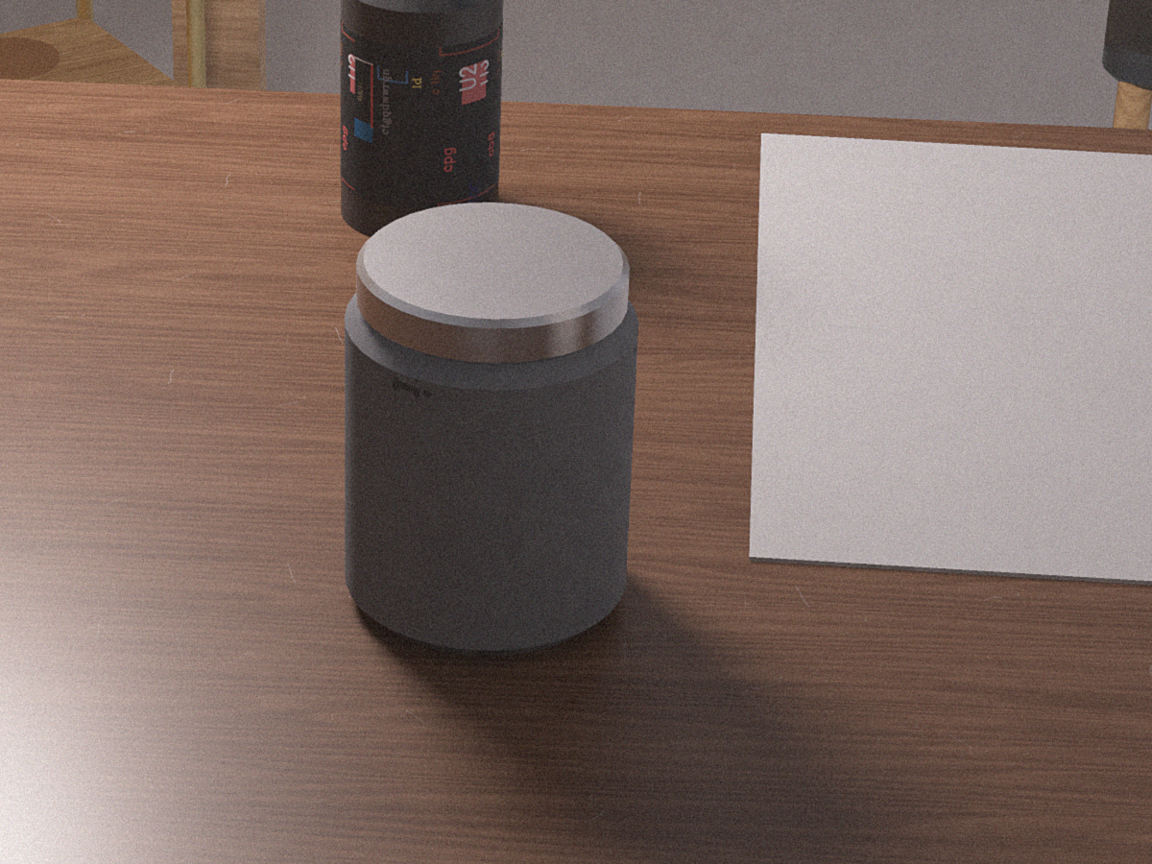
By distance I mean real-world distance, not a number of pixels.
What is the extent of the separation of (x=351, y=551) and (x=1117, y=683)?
23.4cm

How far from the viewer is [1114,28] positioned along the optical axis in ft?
8.931

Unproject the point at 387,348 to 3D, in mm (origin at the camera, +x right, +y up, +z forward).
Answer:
(-54, 24, 959)

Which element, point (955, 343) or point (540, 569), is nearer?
point (540, 569)

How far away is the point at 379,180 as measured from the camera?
1.229 metres

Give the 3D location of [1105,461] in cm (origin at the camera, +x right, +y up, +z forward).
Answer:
(17.7, -1.0, 111.1)

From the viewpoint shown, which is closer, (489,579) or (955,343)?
(489,579)

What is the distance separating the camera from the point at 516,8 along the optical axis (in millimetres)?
3921

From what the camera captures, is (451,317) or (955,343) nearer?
(451,317)

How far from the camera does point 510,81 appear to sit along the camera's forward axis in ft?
12.249

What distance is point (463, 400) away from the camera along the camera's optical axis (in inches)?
37.36

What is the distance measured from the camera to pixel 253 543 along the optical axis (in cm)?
105.0

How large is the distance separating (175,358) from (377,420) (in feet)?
0.674

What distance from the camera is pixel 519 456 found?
3.145ft

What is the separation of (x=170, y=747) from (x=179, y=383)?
217mm

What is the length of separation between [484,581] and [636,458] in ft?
0.459

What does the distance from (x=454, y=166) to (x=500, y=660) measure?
28.4 cm

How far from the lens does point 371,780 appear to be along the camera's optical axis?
3.087 feet

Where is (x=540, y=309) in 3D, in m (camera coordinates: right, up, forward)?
(-0.010, 0.035, 0.948)

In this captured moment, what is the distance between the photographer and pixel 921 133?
134.2 centimetres

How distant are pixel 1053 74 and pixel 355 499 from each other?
9.539ft
